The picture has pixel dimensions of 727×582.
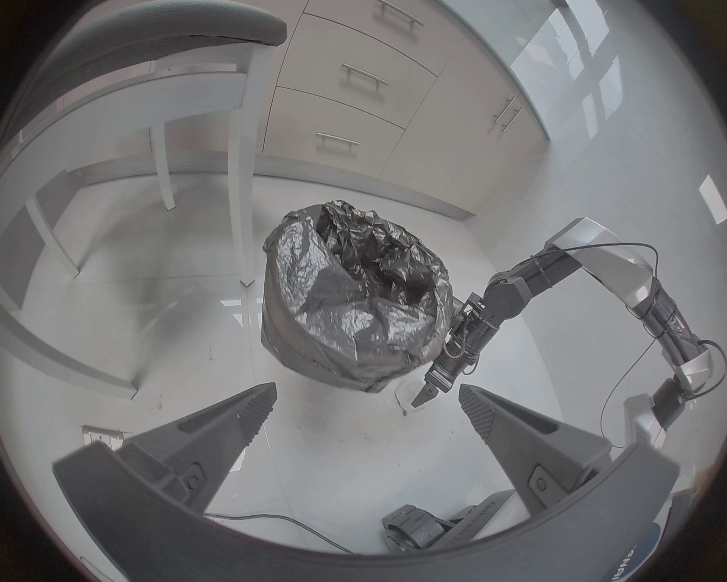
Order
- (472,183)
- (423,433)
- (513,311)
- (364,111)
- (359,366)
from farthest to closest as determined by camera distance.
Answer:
(472,183)
(364,111)
(423,433)
(513,311)
(359,366)

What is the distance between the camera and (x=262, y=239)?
1.607 ft

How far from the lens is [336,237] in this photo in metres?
0.257

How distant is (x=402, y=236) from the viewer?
0.995ft

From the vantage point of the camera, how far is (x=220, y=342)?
323 mm

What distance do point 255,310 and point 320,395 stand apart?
0.223 m

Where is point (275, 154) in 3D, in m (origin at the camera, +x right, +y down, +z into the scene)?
(-0.290, -0.457, 0.535)

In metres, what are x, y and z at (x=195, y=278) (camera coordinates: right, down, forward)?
(-0.377, -0.029, 0.357)

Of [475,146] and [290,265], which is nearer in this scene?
[290,265]

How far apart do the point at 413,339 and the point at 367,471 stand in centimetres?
33.8

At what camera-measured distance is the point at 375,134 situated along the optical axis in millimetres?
571

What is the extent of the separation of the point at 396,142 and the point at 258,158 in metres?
0.506

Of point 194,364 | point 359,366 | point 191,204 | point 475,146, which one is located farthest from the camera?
point 475,146

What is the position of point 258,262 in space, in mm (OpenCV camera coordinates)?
(-261, -74, 451)

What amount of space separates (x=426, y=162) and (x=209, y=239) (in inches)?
33.40

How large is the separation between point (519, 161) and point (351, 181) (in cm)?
94.9

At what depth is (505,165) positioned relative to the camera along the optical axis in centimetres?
79.7

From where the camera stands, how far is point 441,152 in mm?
689

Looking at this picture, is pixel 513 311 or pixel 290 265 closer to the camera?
pixel 290 265

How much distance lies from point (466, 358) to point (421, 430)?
23.9cm

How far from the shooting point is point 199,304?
337mm

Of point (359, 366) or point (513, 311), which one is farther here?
point (513, 311)

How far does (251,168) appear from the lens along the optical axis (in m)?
0.210
